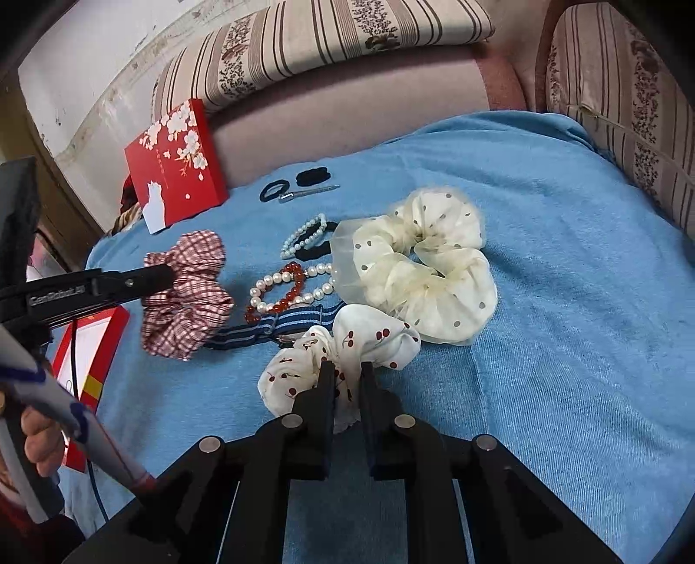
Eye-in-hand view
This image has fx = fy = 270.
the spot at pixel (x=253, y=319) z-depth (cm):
23
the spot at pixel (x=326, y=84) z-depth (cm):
37
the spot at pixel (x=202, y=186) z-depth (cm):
43
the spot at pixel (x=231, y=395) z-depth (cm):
19
